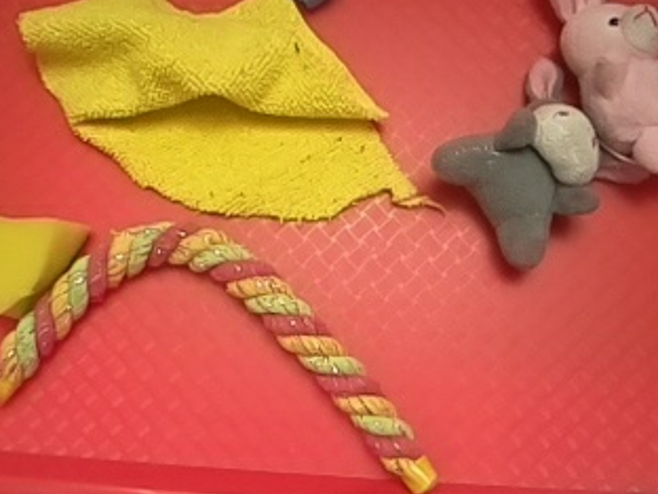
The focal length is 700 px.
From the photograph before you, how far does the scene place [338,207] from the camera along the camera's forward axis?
0.958 ft

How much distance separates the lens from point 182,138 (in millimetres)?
294

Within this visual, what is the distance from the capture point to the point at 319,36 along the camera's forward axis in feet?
1.018

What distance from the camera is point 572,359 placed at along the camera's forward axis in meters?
0.286

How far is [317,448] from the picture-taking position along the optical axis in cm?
27.4

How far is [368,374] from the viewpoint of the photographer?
28.0 centimetres

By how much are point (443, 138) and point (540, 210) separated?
0.055 meters

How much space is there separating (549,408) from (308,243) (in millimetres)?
119

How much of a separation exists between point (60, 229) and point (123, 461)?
0.318ft

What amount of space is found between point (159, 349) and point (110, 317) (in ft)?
0.080

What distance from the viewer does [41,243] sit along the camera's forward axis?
0.270 metres

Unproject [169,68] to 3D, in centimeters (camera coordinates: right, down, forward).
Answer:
(-6.2, -7.0, 27.5)

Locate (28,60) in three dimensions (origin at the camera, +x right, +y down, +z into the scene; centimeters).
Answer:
(-13.2, -8.3, 30.5)

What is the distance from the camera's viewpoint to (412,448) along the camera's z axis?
10.41 inches

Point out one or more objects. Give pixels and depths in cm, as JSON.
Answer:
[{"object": "red tray", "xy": [597, 412], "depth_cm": 28.2}, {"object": "pink plush rabbit", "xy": [618, 66], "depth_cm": 27.6}]
